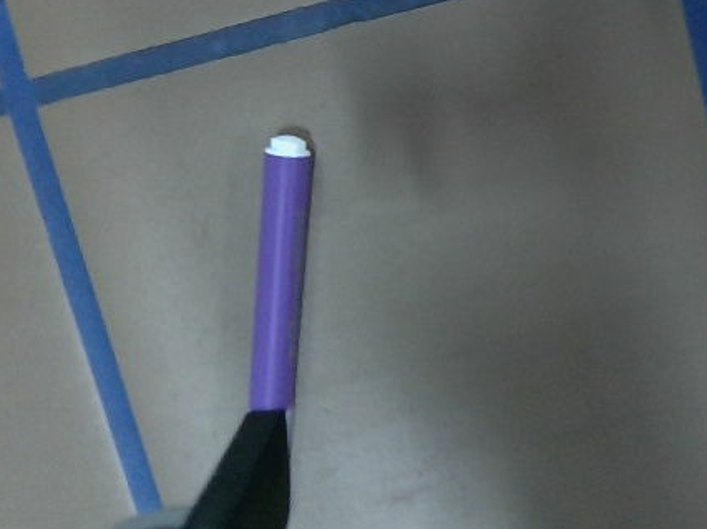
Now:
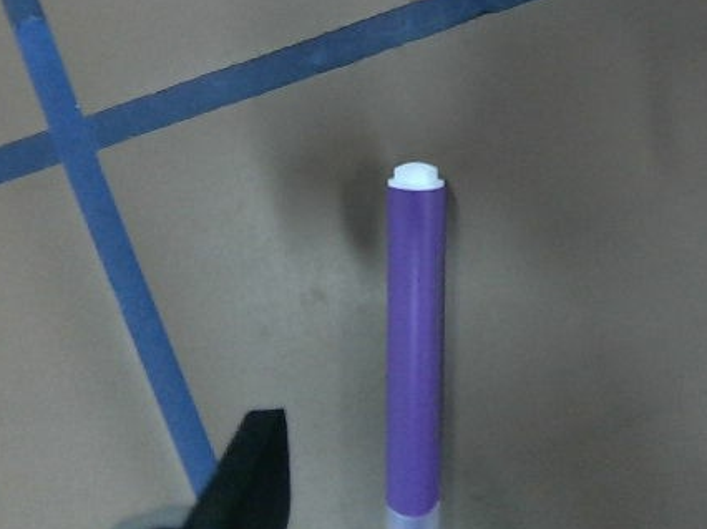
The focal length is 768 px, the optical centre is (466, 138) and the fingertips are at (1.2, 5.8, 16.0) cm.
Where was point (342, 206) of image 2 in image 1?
[231, 165]
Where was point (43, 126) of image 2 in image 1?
out of view
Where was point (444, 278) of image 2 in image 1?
[307, 229]
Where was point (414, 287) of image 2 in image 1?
[278, 234]
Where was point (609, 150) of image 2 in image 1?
[448, 135]
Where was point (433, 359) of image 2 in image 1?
[292, 293]
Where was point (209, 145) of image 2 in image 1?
[127, 109]
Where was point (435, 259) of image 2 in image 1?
[299, 213]
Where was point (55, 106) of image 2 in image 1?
[6, 69]
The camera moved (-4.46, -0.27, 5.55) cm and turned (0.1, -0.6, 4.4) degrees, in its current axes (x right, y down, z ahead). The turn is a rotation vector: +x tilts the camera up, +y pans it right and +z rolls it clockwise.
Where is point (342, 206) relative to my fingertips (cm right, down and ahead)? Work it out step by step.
Match in image 1: (231, 165)
Lens distortion: small
Corrected for the turn = (231, 165) rotated by (-0.1, 0.6, -4.4) degrees = (243, 184)
Disparity in x = 243 - 342 = -99 px
Pixels from centre = 243 - 466 = -223 px
Depth = (focal length · move right - pixels from centre · move ahead) / disparity = (768 · (-4.46) - (-223) · 5.55) / (-99) = (-3425.28 - (-1237.65)) / (-99) = -2187.63 / (-99) = 22.1 cm
Right of the camera = (x - centre x) · depth / focal length = (342 - 466) · 22.1 / 768 = -3.6 cm
Down from the camera = (y - centre y) · depth / focal length = (206 - 138) · 22.1 / 768 = 2.0 cm
From the fingertips = (right, down, depth) - fingertips = (-3.6, 2.0, 22.1) - (1.2, 5.8, 16.0) = (-4.8, -3.8, 6.1) cm
Between the fingers? no
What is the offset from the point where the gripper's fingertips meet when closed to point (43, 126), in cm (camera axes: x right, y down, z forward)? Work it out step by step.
Match in image 1: out of view, so can't triangulate
Depth ≈ 21.6 cm
Right of the camera = (x - centre x) · depth / focal length = (43 - 466) · 21.6 / 768 = -11.9 cm
Down from the camera = (y - centre y) · depth / focal length = (126 - 138) · 21.6 / 768 = -0.3 cm
From the fingertips = (right, down, depth) - fingertips = (-11.9, -0.3, 21.6) - (1.2, 5.8, 16.0) = (-13.1, -6.1, 5.6) cm
Between the fingers? no
